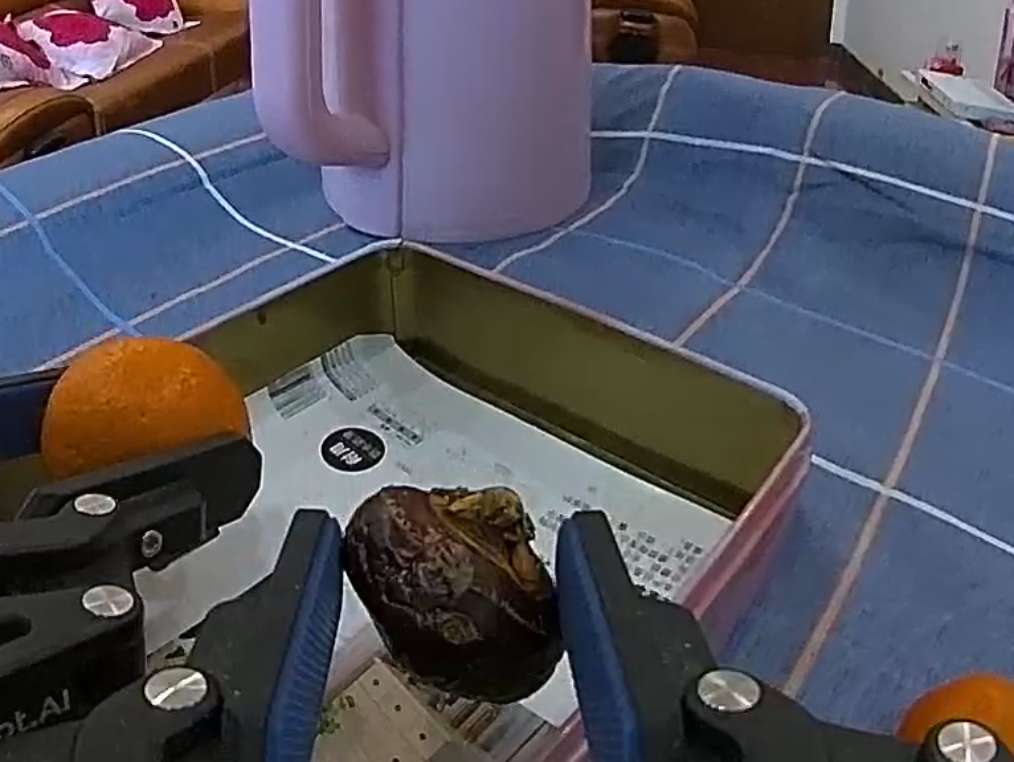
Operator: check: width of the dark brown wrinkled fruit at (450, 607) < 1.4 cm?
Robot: no
